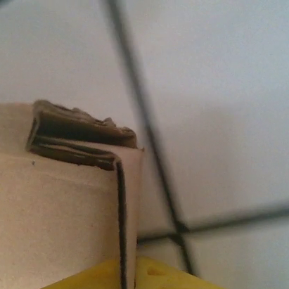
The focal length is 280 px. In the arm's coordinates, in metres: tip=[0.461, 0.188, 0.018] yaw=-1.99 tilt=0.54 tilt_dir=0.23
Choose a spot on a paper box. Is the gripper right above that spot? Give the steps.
Paper box: at (2, 225)
Going straight down, the gripper lands at: (130, 271)
Offset right in the image: about -0.052 m
Offset up in the image: about 0.013 m
Image right, in the arm's axes = (cos(yaw), sin(yaw)) = (cos(-1.99), sin(-1.99)) = (-0.407, -0.913)
Image up, in the arm's axes = (-sin(yaw), cos(yaw)) = (0.913, -0.407)
Move = offset right * image right + offset up * image up = -0.052 * (-0.407, -0.913) + 0.013 * (0.913, -0.407) = (0.033, 0.042) m
Goal = tip + move = (0.461, 0.188) + (0.033, 0.042) = (0.494, 0.230) m
Distance to move = sqrt(0.033^2 + 0.042^2) = 0.053 m
Lined up (within 0.02 m)? 0.053 >= 0.02, so no
